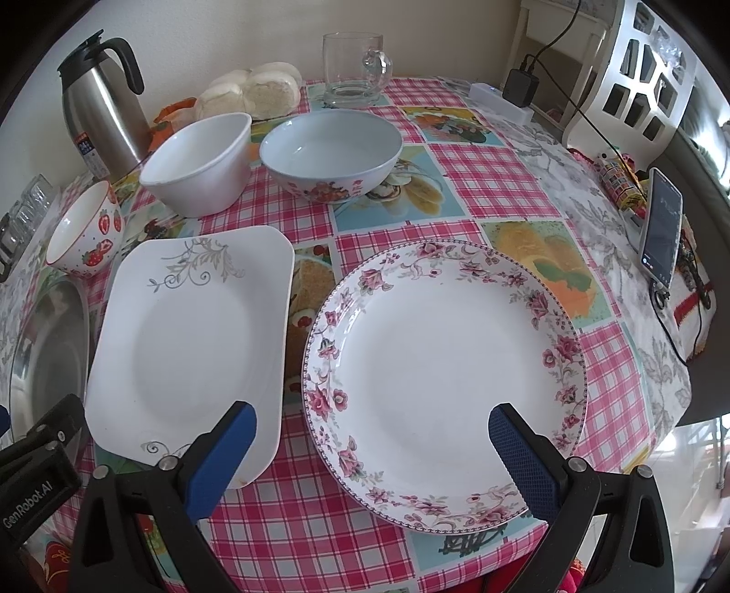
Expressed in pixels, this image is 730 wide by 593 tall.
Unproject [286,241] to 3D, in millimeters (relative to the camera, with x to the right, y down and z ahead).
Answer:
(-54, -52, 171)

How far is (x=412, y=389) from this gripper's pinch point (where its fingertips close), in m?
0.04

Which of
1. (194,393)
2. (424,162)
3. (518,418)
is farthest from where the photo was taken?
(424,162)

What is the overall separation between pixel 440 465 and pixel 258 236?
189 mm

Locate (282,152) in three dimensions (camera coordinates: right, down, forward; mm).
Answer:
(-75, -145, 201)

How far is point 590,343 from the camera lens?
18.5 cm

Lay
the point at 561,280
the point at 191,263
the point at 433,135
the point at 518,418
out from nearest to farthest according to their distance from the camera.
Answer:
1. the point at 518,418
2. the point at 191,263
3. the point at 561,280
4. the point at 433,135

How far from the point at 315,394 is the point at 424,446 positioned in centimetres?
7.1

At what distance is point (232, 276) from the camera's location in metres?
0.18

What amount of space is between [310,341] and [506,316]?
5.31 inches

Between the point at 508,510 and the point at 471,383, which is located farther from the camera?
the point at 471,383

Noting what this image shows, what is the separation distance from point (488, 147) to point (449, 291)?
238mm

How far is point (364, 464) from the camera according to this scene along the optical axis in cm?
13.8

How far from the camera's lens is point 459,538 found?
4.92 inches

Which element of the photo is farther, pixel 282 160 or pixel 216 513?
pixel 282 160

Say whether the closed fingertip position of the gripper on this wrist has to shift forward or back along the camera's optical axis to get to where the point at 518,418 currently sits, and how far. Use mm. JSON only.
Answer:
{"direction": "back", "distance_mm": 44}

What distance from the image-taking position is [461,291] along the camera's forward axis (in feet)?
0.62

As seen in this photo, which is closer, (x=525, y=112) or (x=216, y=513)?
(x=216, y=513)

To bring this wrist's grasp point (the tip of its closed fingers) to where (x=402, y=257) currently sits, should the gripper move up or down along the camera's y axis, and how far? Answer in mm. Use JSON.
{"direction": "up", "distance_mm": 78}

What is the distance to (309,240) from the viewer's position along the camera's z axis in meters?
0.21

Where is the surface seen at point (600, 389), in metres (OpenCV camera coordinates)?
(0.189, 0.056, 0.167)

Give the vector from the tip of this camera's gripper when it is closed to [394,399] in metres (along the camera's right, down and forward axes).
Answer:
(0.014, 0.010, 0.033)

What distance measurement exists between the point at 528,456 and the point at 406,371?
0.10m

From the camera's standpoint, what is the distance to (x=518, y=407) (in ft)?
0.52

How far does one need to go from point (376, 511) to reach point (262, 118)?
436 millimetres

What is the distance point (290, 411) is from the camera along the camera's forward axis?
159 mm

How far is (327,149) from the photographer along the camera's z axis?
21.8 cm
